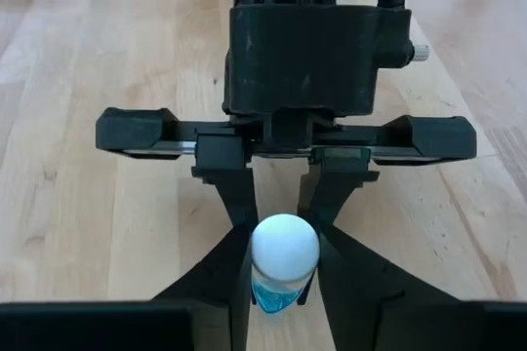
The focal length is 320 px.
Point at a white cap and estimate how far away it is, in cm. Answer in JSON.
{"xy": [284, 239], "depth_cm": 9.4}
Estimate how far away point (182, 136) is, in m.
0.15
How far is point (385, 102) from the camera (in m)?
0.26
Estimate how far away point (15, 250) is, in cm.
21.6
